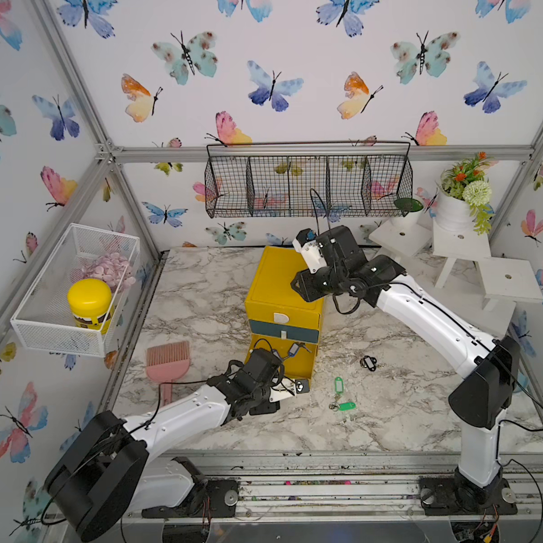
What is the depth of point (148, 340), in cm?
101.6
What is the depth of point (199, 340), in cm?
101.4
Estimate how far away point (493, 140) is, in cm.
93.4
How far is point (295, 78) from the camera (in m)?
0.843
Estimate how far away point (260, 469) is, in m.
0.817
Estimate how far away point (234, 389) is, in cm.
65.0
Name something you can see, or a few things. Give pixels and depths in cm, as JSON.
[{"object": "green tag key bunch", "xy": [339, 383], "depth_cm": 92.8}, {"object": "black key ring bunch", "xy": [369, 362], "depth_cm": 96.3}, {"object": "white tiered step shelf", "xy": [487, 290], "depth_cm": 92.9}, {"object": "white pot with flowers", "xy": [464, 202], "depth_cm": 86.3}, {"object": "pink flower bunch", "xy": [112, 269], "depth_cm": 70.1}, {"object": "yellow lidded jar", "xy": [89, 299], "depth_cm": 64.6}]
